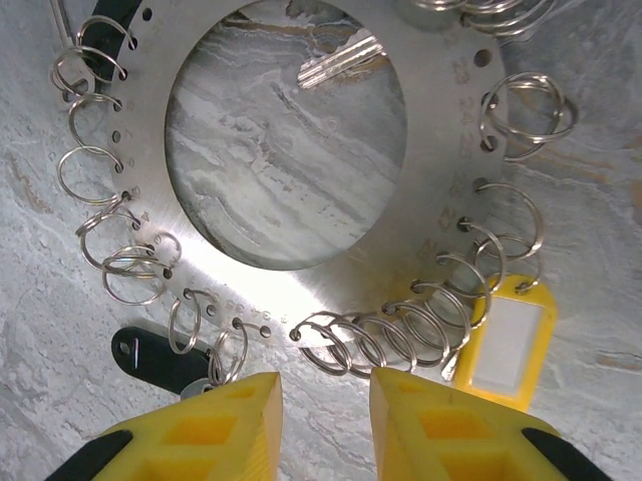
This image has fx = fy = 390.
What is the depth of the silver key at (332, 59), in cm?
12.2
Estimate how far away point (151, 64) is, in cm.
14.2
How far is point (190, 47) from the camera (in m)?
0.14
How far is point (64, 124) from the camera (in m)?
0.16
